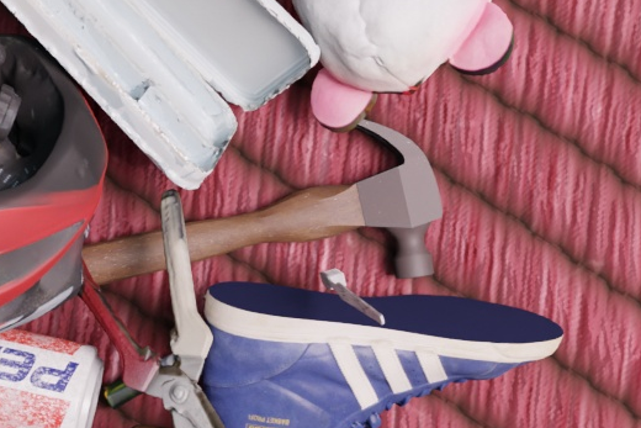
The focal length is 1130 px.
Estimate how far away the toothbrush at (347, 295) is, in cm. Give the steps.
Edge pixels: (326, 269), (382, 325)
Actual size parallel to the image plane ≈ 4.5 cm
Size in pixels = sqrt((382 - 326)^2 + (325 - 269)^2) = 79 px
Distance from the camera = focal length * actual size / size in pixels = 1130 * 4.5 / 79 = 64.4 cm
